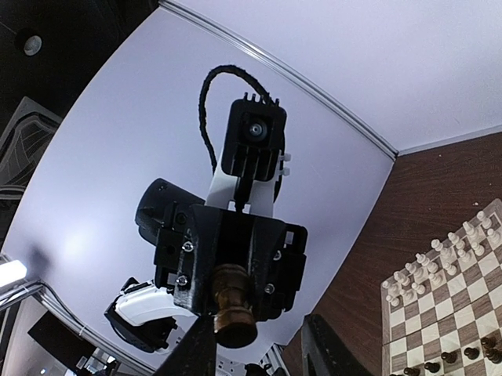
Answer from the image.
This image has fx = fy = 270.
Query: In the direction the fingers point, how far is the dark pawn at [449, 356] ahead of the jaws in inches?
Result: 2.4
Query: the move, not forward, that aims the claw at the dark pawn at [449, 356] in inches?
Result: right 10.0, down 8.4
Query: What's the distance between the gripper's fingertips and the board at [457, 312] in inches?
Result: 14.6
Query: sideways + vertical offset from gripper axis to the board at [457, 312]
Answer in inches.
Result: right 11.6, down 7.7
